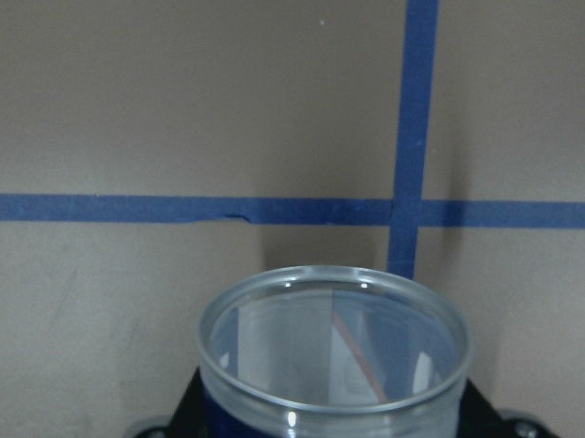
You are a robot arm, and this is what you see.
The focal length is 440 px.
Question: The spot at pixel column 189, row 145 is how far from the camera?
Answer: ~149 mm

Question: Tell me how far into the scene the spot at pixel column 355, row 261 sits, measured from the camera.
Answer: ~161 mm

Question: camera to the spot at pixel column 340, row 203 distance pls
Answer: ~155 mm

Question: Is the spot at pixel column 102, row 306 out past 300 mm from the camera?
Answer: No

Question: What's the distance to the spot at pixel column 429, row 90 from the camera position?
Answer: ~145 mm

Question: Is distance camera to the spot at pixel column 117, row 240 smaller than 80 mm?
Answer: No

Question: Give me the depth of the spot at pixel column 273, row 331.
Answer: ~154 mm

